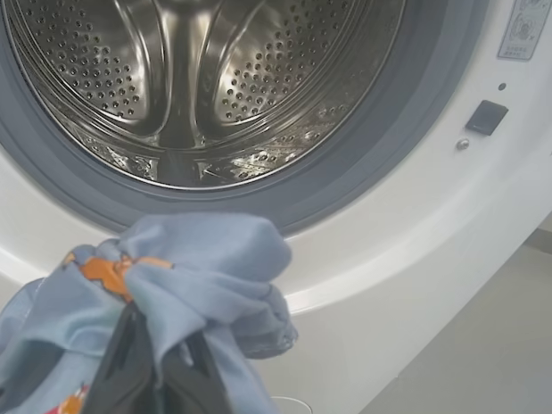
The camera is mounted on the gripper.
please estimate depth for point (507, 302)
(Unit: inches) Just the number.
46.1
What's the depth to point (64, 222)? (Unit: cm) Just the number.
32.1
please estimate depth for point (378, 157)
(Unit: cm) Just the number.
35.3
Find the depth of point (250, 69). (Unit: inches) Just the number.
24.8
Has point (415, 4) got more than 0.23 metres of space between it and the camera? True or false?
True
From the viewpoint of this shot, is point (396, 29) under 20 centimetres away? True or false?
False
